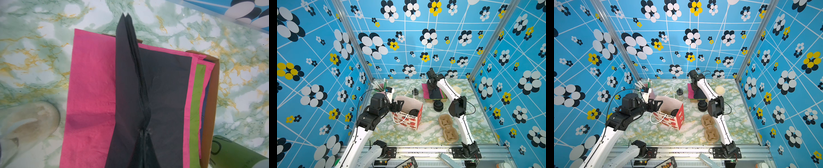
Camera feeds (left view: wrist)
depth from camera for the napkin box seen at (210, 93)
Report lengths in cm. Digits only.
17.1
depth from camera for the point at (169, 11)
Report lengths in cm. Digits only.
20.2
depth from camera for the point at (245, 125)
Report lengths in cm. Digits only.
23.1
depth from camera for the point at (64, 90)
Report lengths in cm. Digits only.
19.3
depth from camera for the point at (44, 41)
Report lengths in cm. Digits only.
18.7
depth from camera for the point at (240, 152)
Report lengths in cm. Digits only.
15.1
